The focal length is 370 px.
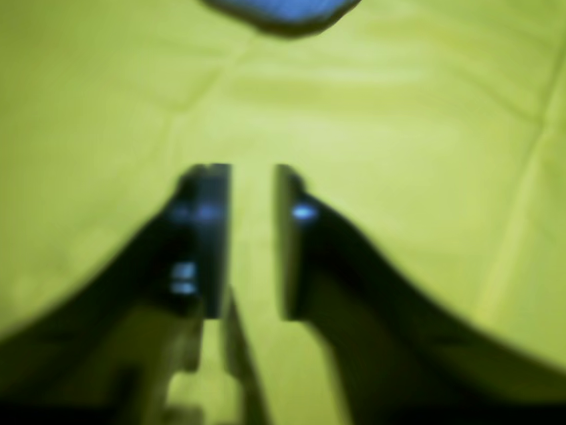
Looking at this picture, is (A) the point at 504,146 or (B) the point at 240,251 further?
(A) the point at 504,146

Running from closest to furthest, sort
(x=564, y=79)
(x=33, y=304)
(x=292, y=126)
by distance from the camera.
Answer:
(x=33, y=304) → (x=292, y=126) → (x=564, y=79)

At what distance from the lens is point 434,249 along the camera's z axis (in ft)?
0.911

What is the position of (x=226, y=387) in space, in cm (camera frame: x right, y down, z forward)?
(-3.3, 10.0, 20.9)

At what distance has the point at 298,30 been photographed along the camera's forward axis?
0.927 feet

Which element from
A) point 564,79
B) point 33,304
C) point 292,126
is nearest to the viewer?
point 33,304

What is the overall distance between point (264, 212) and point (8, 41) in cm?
19.2

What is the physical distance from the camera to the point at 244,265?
0.231m

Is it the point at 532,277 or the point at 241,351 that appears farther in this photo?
the point at 532,277

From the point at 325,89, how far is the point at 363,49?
5.5 centimetres

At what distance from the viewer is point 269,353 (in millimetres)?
221

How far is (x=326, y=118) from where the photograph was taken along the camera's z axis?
0.902 ft

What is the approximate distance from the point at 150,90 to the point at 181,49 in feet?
0.129

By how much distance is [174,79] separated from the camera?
239mm

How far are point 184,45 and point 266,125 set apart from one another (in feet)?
0.261

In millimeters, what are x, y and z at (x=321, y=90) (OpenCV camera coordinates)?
(28, -92, 279)

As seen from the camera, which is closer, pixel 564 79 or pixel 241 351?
pixel 241 351

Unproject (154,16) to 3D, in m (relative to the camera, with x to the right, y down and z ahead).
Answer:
(-0.089, -0.136, 0.243)

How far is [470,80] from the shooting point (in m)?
0.334

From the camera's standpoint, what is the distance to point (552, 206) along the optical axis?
329 millimetres

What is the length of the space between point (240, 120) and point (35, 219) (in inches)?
5.60

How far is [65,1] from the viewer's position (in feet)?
0.734

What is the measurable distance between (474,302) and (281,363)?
15.0 centimetres
